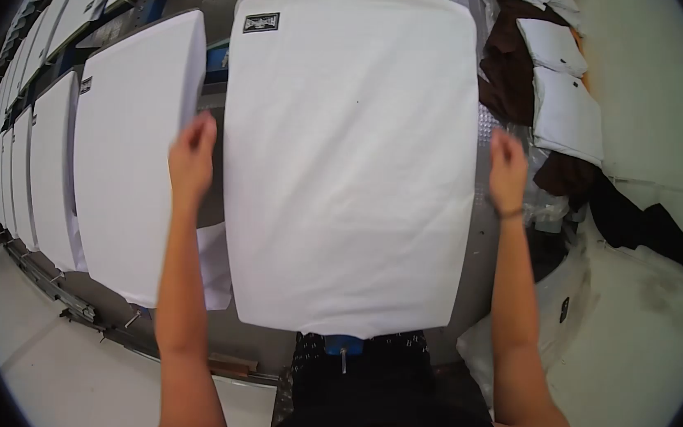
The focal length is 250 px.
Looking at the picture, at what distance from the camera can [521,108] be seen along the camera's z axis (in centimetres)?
99.0

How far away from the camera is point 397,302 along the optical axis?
415 millimetres

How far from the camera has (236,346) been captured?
4.623ft

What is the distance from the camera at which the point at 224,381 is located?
56.00 inches

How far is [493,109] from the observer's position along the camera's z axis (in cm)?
111.5

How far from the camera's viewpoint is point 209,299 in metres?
0.463

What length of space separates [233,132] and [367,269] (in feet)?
1.000

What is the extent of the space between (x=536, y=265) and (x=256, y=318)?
4.424 feet

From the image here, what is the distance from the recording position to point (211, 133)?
1.043 ft

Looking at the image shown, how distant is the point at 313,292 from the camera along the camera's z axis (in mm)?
408

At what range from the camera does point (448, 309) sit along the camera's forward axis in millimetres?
428

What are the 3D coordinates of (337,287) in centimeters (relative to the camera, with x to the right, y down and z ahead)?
(-0.7, 12.3, 40.8)

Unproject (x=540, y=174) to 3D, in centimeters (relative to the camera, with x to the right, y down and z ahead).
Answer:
(115.4, -22.0, 111.6)

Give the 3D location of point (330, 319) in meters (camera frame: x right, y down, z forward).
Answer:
(-0.021, 0.188, 0.422)

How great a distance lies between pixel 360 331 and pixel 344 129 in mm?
350

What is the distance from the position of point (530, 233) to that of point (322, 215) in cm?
129.5
